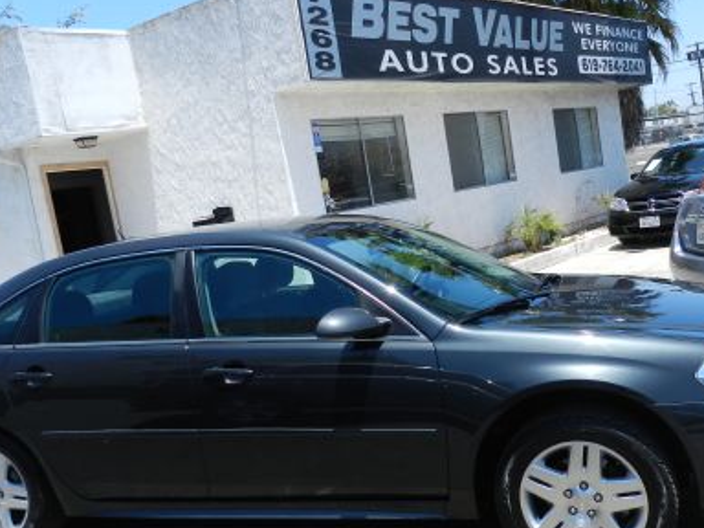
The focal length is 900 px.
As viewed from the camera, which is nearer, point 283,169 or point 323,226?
point 323,226

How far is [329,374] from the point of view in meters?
3.57

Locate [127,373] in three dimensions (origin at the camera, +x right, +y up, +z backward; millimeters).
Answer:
(-967, -473, -3960)

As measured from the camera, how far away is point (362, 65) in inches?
444

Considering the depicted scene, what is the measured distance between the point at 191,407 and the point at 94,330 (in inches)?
26.6

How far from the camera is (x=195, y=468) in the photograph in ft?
12.7

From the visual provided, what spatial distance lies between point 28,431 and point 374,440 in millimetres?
1692

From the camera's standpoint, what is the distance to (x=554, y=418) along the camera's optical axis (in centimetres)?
326

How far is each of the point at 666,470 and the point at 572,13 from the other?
44.5 feet

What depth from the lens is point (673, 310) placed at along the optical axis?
11.9 ft

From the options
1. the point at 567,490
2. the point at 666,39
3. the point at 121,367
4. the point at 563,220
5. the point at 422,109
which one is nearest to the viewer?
the point at 567,490

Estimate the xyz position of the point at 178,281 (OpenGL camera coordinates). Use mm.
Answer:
(-759, -78, -4020)

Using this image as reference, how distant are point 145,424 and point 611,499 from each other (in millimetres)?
1972

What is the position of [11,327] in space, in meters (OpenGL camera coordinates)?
(-1.60, -0.30, -4.37)

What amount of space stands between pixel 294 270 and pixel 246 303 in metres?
0.25

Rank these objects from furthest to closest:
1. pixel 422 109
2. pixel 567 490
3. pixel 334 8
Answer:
pixel 422 109, pixel 334 8, pixel 567 490

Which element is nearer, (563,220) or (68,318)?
(68,318)

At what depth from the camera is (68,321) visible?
14.0ft

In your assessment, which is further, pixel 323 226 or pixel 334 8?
pixel 334 8

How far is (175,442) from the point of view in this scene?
3868 mm

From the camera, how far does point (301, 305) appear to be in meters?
3.78

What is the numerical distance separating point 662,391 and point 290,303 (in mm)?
1559

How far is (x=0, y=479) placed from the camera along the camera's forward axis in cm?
436
